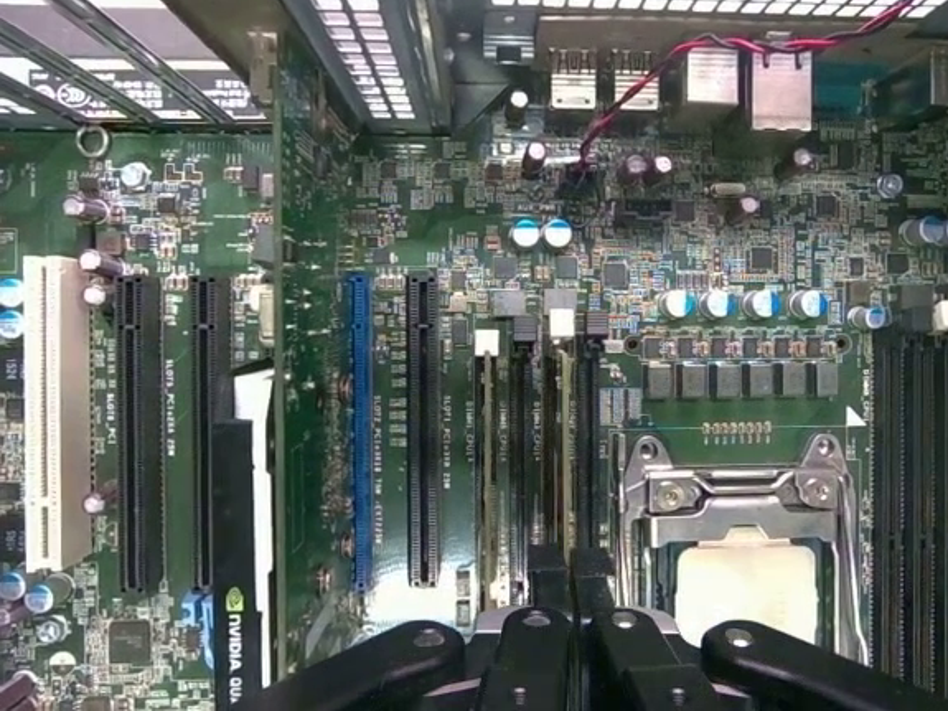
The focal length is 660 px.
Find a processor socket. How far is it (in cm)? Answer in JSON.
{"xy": [742, 555], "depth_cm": 19.5}
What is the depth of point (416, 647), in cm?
10.3
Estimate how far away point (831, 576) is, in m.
0.201
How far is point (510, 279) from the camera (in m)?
0.197
